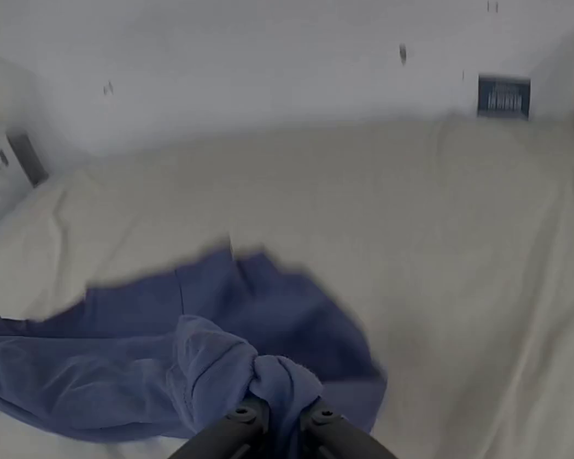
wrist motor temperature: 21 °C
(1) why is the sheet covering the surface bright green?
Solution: it isn't green, it's pale beige
(2) Is the point at pixel [109, 369] more distant from the camera than 18 centimeters? Return a boolean.
Solution: true
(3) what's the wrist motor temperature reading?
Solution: 21 °C
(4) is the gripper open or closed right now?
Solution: closed, pinching some cloth
(5) What is the distance between the camera and point [470, 65], in centimetres? A rough figure will do. Just the number.
Solution: 72
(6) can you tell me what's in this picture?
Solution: a gripper is holding part of a crumpled blue cloth over a surface covered with a pale beige sheet, with a plain light grey area behind it.
